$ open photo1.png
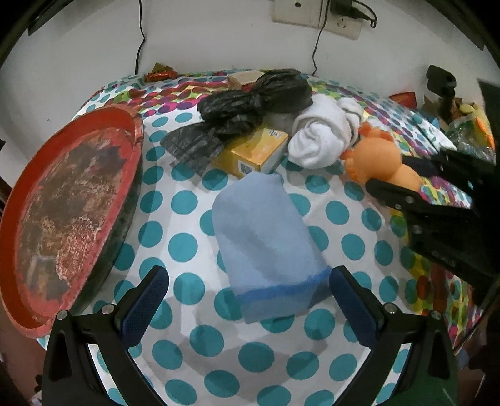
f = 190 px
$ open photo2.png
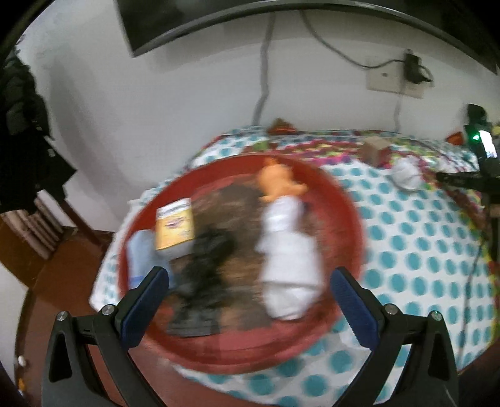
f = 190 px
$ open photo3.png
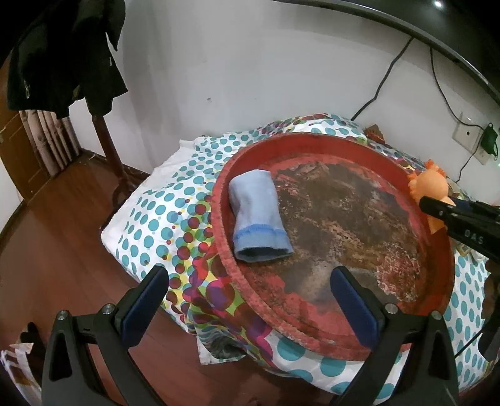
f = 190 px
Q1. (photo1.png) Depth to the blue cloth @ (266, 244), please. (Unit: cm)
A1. about 11.0 centimetres

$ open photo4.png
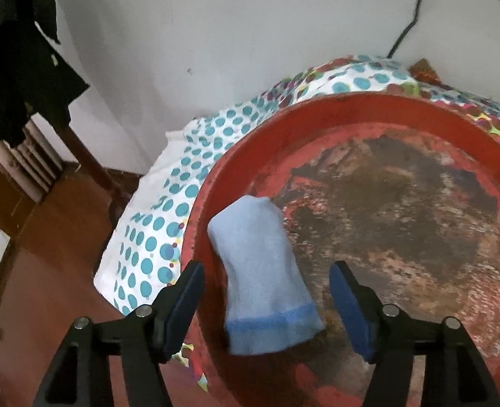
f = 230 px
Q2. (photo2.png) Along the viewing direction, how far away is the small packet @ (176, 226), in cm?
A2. about 25.2 centimetres

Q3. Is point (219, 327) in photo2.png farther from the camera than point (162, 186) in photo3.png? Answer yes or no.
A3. no

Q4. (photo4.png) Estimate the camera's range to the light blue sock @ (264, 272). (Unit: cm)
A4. about 11.7 centimetres

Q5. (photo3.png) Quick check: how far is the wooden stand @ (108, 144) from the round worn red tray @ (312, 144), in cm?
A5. about 83.7 centimetres

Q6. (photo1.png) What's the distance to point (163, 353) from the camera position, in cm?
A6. about 10.2 centimetres

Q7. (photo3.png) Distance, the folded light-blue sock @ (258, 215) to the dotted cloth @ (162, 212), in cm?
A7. about 25.9 centimetres

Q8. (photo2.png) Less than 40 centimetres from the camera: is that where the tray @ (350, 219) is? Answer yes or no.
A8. yes

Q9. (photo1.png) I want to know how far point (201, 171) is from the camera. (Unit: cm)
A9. about 15.2 centimetres

